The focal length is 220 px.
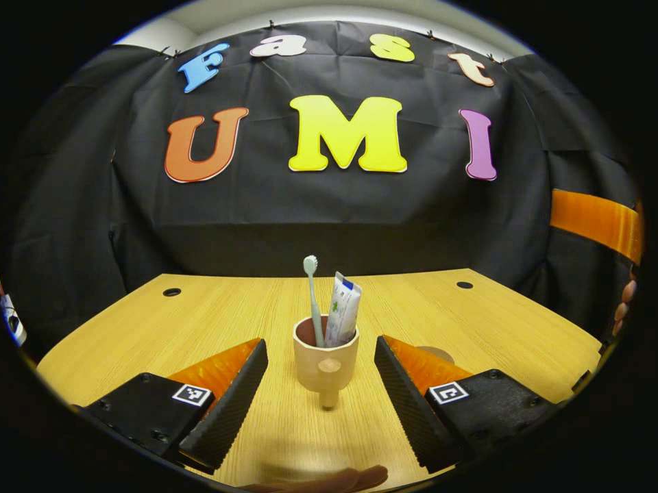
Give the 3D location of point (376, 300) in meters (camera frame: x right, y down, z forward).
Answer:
(0.107, 0.135, 0.467)

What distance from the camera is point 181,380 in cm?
6.9

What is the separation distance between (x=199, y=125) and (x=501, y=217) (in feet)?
3.56

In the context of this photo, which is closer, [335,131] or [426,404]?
[426,404]

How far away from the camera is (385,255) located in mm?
628

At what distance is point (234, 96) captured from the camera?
507 millimetres

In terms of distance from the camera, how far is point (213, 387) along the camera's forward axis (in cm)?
7.2

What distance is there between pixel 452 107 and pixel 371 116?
1.070ft

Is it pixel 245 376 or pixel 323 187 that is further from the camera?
pixel 323 187

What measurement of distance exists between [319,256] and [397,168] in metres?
0.37

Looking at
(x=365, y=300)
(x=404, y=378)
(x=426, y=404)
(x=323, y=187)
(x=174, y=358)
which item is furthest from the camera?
(x=323, y=187)

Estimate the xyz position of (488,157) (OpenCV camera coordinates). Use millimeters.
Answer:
(566, -366, 563)

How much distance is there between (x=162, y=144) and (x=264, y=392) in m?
0.81

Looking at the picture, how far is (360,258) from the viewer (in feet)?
2.04

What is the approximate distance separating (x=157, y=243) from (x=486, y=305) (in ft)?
3.12

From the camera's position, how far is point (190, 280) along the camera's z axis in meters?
0.54

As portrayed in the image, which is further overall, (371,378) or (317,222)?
(317,222)

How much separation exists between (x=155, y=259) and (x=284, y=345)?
59.7 cm

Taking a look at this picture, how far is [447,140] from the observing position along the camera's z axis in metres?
0.56

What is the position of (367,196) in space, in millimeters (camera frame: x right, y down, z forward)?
(108, -158, 592)

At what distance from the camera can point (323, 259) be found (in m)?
0.61

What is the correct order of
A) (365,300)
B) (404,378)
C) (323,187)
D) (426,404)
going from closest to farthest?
(426,404) < (404,378) < (365,300) < (323,187)

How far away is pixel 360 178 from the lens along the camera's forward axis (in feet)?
1.92
